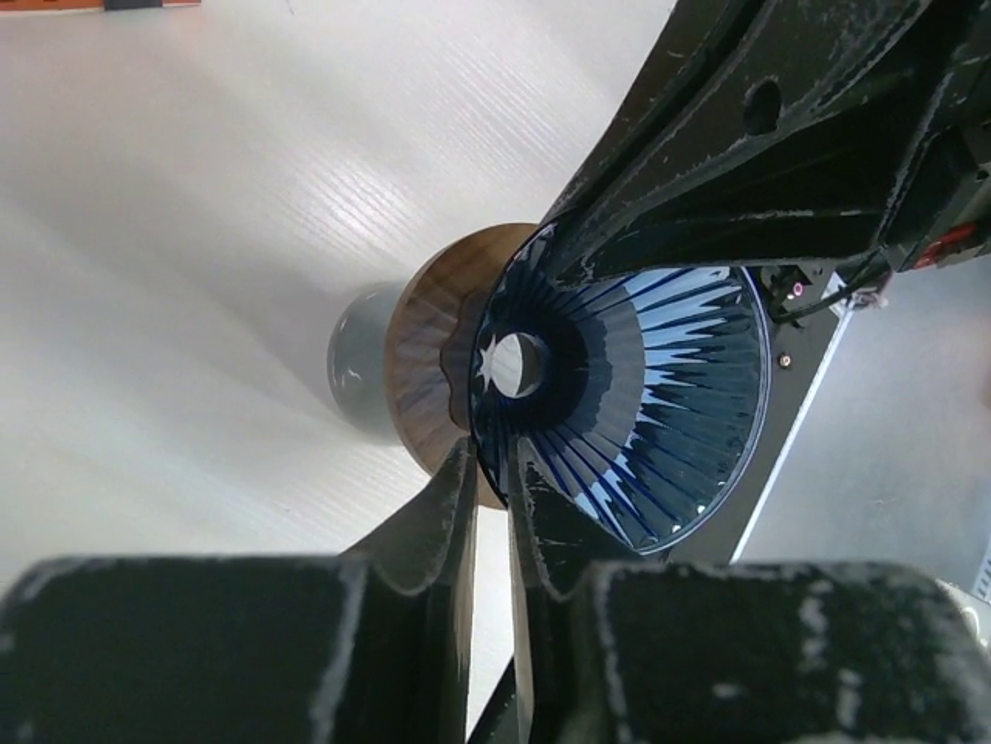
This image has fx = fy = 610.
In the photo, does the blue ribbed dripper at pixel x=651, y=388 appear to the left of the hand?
No.
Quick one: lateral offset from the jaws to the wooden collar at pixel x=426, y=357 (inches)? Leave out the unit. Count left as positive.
+0.9
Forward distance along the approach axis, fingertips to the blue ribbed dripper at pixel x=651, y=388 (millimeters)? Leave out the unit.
43
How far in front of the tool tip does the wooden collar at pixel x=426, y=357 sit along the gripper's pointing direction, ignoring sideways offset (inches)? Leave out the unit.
1.9
